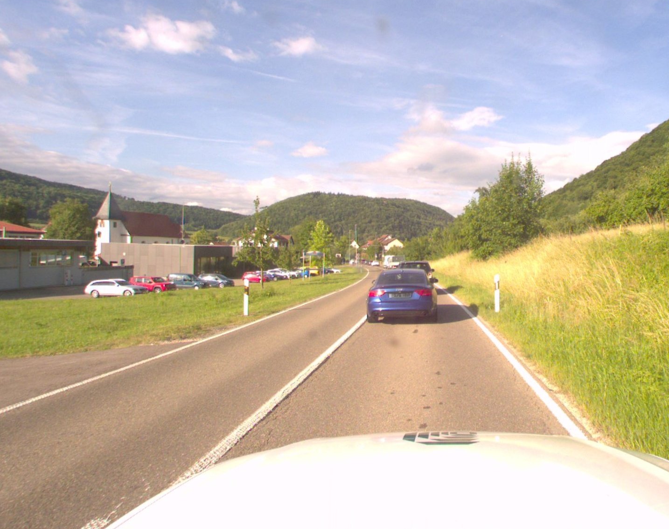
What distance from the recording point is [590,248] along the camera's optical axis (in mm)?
17542

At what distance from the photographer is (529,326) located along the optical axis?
867 centimetres

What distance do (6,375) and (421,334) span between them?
682cm

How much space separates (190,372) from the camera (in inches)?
279

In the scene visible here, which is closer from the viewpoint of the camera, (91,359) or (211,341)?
(91,359)

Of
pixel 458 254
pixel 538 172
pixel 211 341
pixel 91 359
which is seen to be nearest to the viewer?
pixel 91 359

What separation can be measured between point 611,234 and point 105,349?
62.6ft

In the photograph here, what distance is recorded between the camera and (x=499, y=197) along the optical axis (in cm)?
3130

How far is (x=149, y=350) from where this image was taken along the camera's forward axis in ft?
30.3

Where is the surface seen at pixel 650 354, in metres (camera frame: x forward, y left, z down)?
(5.46, -4.33, 1.23)

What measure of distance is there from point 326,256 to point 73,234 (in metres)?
49.4

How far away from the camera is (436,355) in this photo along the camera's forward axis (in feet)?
23.7

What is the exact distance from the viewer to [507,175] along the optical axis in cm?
3160

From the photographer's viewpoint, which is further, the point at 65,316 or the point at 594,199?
the point at 594,199

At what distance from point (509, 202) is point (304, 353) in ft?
92.5

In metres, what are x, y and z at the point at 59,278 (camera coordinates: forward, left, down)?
(55.47, 27.90, 1.43)

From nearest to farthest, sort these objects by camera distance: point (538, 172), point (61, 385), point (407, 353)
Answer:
point (61, 385), point (407, 353), point (538, 172)

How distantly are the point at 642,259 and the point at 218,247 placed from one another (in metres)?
72.8

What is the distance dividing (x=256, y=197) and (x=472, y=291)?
22361mm

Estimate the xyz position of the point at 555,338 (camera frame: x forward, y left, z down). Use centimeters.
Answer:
(697, -368, 123)

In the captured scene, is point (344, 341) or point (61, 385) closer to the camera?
point (61, 385)

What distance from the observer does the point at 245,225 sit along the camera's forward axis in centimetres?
3931

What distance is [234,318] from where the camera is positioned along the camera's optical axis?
550 inches
